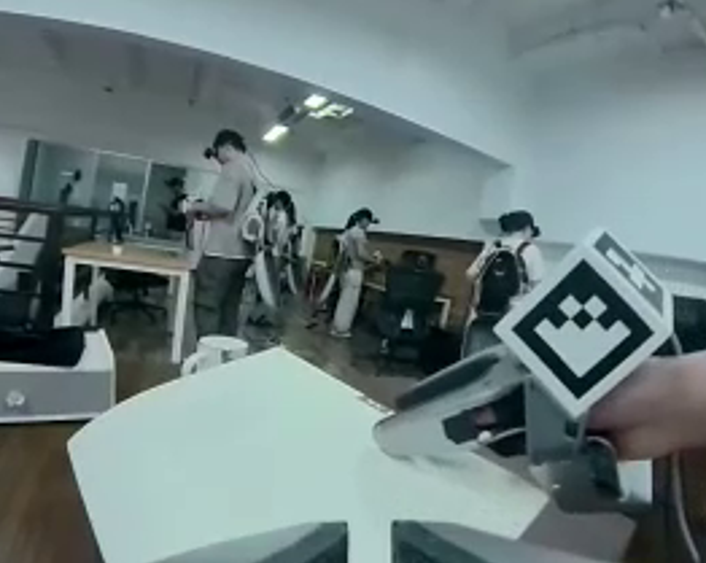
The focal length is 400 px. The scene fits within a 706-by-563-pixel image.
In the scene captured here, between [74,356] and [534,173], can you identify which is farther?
[534,173]

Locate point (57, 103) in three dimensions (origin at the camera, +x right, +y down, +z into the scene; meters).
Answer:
(-3.677, -2.291, 4.315)

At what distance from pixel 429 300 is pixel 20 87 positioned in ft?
18.058

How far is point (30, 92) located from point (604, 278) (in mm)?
6199

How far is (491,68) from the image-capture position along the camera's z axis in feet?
10.832

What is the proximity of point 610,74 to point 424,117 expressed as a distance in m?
1.563

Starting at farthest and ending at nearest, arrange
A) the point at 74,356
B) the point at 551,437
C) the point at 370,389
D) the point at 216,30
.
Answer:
the point at 216,30 → the point at 370,389 → the point at 74,356 → the point at 551,437

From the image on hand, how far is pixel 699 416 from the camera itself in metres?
0.173

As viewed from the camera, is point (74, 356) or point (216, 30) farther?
point (216, 30)

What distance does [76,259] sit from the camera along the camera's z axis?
214.5 cm

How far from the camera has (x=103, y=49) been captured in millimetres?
4378

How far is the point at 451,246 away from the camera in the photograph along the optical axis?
159.37 inches

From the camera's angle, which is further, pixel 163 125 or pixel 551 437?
pixel 163 125

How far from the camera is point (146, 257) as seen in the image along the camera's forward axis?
100.60 inches

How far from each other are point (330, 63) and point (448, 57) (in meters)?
1.052

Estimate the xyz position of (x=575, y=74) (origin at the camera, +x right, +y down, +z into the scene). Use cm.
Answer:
(188.7, -182.4, 306.9)

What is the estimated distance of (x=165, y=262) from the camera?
8.158ft

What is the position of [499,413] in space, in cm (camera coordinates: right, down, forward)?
(8.6, 7.7, 22.0)

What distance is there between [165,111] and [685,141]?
5.451 metres

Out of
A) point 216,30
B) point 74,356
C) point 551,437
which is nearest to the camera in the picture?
point 551,437

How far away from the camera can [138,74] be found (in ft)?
15.215

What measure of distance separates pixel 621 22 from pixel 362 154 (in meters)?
3.260

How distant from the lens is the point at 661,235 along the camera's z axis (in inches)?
92.18
